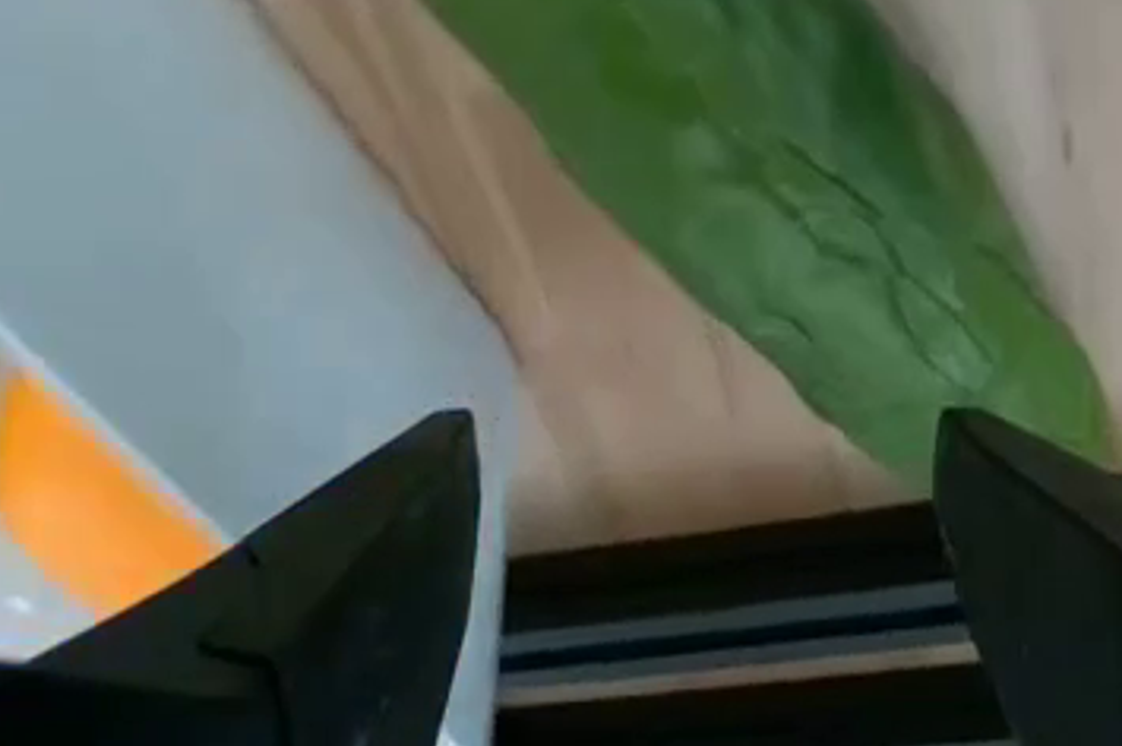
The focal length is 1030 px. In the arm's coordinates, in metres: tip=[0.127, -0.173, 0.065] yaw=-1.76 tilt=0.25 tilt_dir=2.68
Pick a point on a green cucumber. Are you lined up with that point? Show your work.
Green cucumber: at (728, 121)
Spot straight below the gripper: (715, 257)
Error right in the image ≈ 0.001 m
Error up in the image ≈ 0.021 m
Image right, in the arm's axes = (cos(yaw), sin(yaw)) = (cos(-1.76), sin(-1.76)) = (-0.188, -0.982)
Image up, in the arm's axes = (-sin(yaw), cos(yaw)) = (0.982, -0.188)
Move = error right × image right + error up × image up = 0.001 × (-0.188, -0.982) + 0.021 × (0.982, -0.188) = (0.020, -0.005) m
Goal = tip + move = (0.127, -0.173) + (0.020, -0.005) = (0.147, -0.178) m
Distance to move = √(0.020² + (-0.005)²) = 0.021 m
Lined up (within 0.02 m)? 0.021 ≥ 0.02, so no
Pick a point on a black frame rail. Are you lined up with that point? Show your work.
Black frame rail: at (823, 719)
Spot straight below the gripper: (715, 257)
Error right in the image ≈ 0.034 m
Error up in the image ≈ -0.141 m
Image right, in the arm's axes = (cos(yaw), sin(yaw)) = (cos(-1.76), sin(-1.76)) = (-0.188, -0.982)
Image up, in the arm's axes = (-sin(yaw), cos(yaw)) = (0.982, -0.188)
Move = error right × image right + error up × image up = 0.034 × (-0.188, -0.982) + (-0.141) × (0.982, -0.188) = (-0.145, -0.007) m
Goal = tip + move = (0.127, -0.173) + (-0.145, -0.007) = (-0.018, -0.180) m
Distance to move = √((-0.145)² + (-0.007)²) = 0.145 m
Lined up (within 0.02 m)? 0.145 ≥ 0.02, so no
